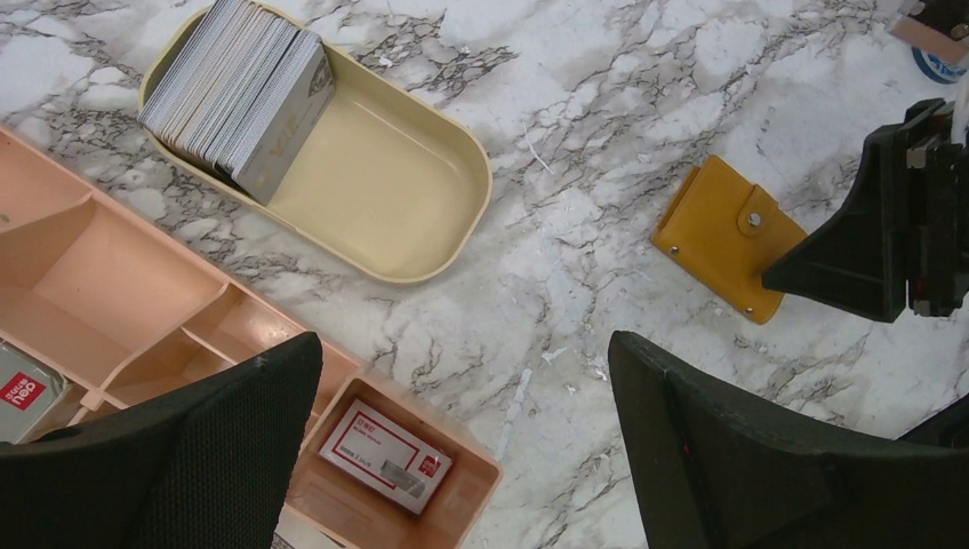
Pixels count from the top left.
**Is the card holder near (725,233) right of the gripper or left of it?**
Right.

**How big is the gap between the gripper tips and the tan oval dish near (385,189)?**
Approximately 7.5 in.

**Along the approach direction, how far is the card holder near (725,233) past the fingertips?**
Approximately 6.5 in.

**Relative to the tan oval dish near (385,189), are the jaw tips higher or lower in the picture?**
Lower.

